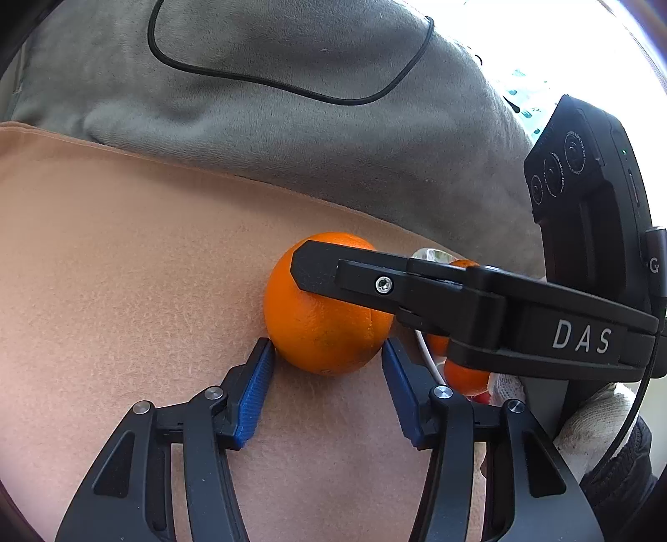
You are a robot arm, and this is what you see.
(1) Out of the spot at pixel 126,235 and the spot at pixel 369,272, which one is the farther away?
Solution: the spot at pixel 126,235
(2) please estimate depth for the spot at pixel 197,194
(in centimetres)
Solution: 15.5 centimeters
(3) Next, the distance between the spot at pixel 223,226 and the spot at pixel 467,86. (in centimetres)
Solution: 20.5 centimeters
(4) What distance is the spot at pixel 218,423 from the camera at, in centimetres?
Solution: 6.3 centimeters
(5) The spot at pixel 369,272 from the spot at pixel 218,423, distance, in centimetres?
Solution: 6.5 centimeters
(6) Determine the distance from the spot at pixel 144,129 to the spot at pixel 197,194. (in centimetres)
Solution: 6.8 centimeters
